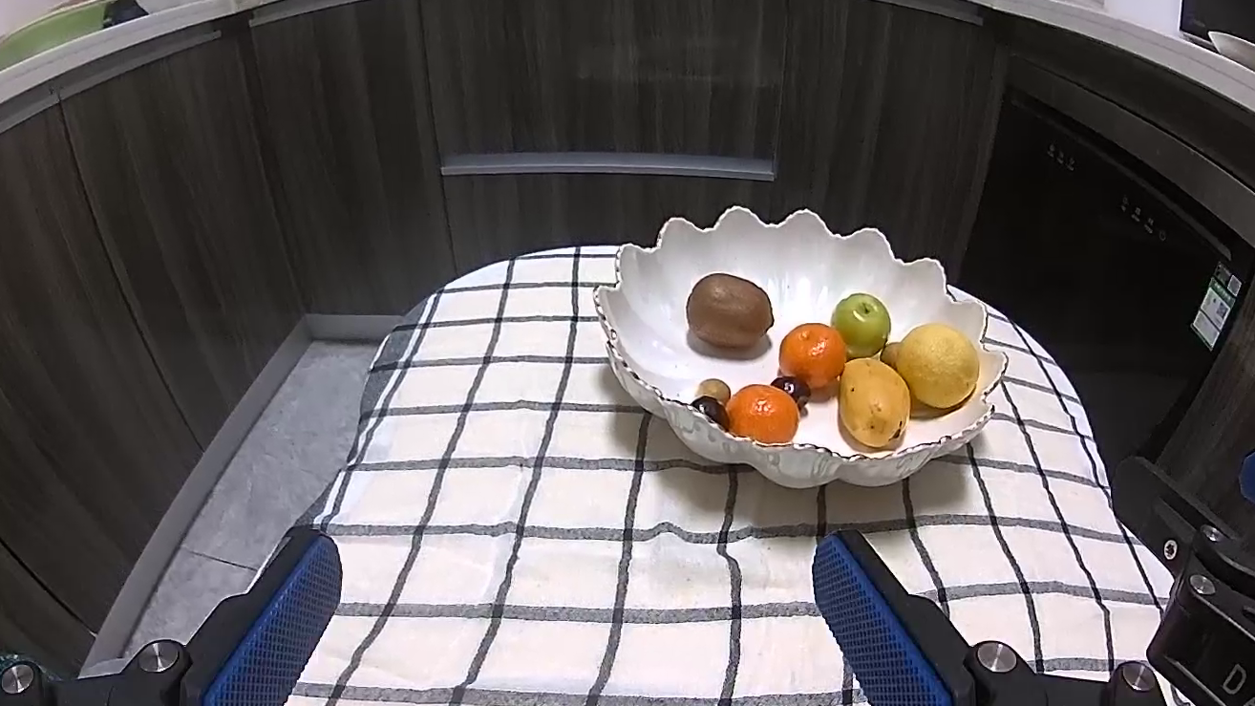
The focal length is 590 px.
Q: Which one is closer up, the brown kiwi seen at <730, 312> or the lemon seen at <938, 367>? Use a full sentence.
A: When the brown kiwi seen at <730, 312> and the lemon seen at <938, 367> are compared by distance to the camera, the closer is the lemon.
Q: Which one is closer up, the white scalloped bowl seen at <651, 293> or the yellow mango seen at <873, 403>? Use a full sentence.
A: When the white scalloped bowl seen at <651, 293> and the yellow mango seen at <873, 403> are compared by distance to the camera, the closer is the yellow mango.
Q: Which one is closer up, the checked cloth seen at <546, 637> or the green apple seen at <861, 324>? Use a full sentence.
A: When the checked cloth seen at <546, 637> and the green apple seen at <861, 324> are compared by distance to the camera, the closer is the checked cloth.
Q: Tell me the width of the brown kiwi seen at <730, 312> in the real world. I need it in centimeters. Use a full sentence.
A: Measured across, the brown kiwi seen at <730, 312> comes to 6.3 cm.
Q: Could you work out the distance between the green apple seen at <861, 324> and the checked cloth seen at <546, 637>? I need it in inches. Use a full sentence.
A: The Euclidean distance from the green apple seen at <861, 324> to the checked cloth seen at <546, 637> measures 11.8 in.
